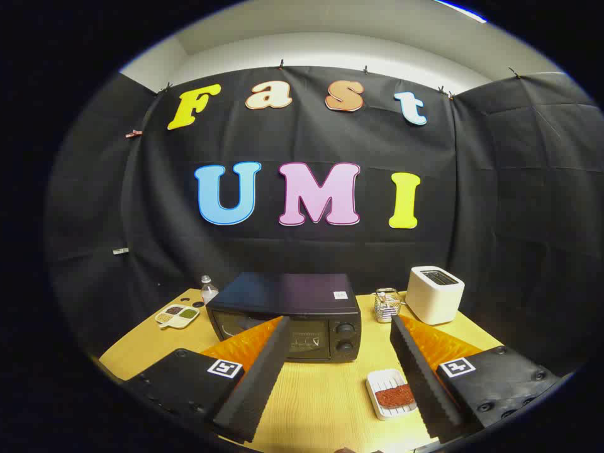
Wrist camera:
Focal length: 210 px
the black toaster oven at (291, 292) range from camera: 46 cm
depth at the small bottle at (208, 289): 55 cm
the black toaster oven at (291, 292) to the surface at (236, 354) dist: 38 cm
the white pop-up toaster at (434, 294) distance from viewpoint: 47 cm
